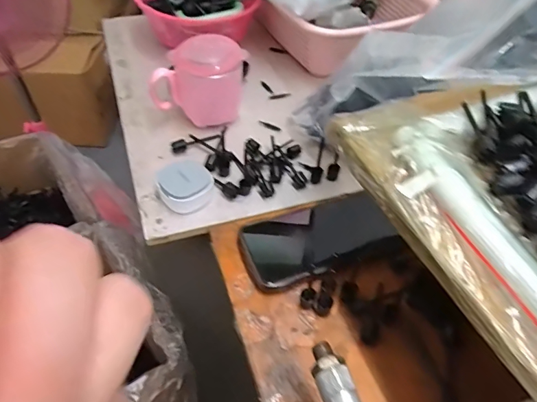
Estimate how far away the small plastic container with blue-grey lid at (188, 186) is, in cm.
45.9
